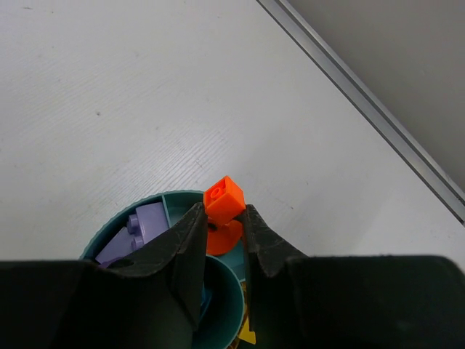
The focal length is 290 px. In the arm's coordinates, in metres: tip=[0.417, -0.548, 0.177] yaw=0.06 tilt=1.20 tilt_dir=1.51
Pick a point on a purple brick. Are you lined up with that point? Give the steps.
Purple brick: at (145, 220)
Going straight down, the gripper lands at: (223, 209)
Gap right in the image: about -0.039 m
Gap up in the image: about 0.002 m
Image right, in the arm's axes = (cos(yaw), sin(yaw)) = (cos(0.06), sin(0.06)) = (0.998, 0.060)
Image up, in the arm's axes = (-sin(yaw), cos(yaw)) = (-0.060, 0.998)
Move = gap right * image right + gap up * image up = -0.039 * (0.998, 0.060) + 0.002 * (-0.060, 0.998) = (-0.039, 0.000) m
New position = tip + move = (0.417, -0.548) + (-0.039, 0.000) = (0.378, -0.548) m
Distance to move = sqrt((-0.039)^2 + 0.000^2) = 0.039 m
Lined up (within 0.02 m)? 0.039 >= 0.02, so no
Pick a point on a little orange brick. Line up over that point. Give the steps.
Little orange brick: at (224, 198)
Going straight down, the gripper lands at: (223, 209)
Gap right in the image: about -0.004 m
Gap up in the image: about 0.003 m
Image right, in the arm's axes = (cos(yaw), sin(yaw)) = (cos(0.06), sin(0.06)) = (0.998, 0.060)
Image up, in the arm's axes = (-sin(yaw), cos(yaw)) = (-0.060, 0.998)
Move = gap right * image right + gap up * image up = -0.004 * (0.998, 0.060) + 0.003 * (-0.060, 0.998) = (-0.004, 0.003) m
New position = tip + move = (0.417, -0.548) + (-0.004, 0.003) = (0.413, -0.545) m
Distance to move = sqrt((-0.004)^2 + 0.003^2) = 0.005 m
Lined up before the move (within 0.02 m)? 0.005 < 0.02, so yes
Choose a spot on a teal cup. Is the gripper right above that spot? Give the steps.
Teal cup: at (224, 291)
Going straight down, the gripper lands at: (223, 209)
Gap right in the image: about 0.015 m
Gap up in the image: about -0.045 m
Image right, in the arm's axes = (cos(yaw), sin(yaw)) = (cos(0.06), sin(0.06)) = (0.998, 0.060)
Image up, in the arm's axes = (-sin(yaw), cos(yaw)) = (-0.060, 0.998)
Move = gap right * image right + gap up * image up = 0.015 * (0.998, 0.060) + (-0.045) * (-0.060, 0.998) = (0.018, -0.044) m
New position = tip + move = (0.417, -0.548) + (0.018, -0.044) = (0.435, -0.592) m
Distance to move = sqrt(0.018^2 + (-0.044)^2) = 0.048 m
Lined up (within 0.02 m)? 0.048 >= 0.02, so no
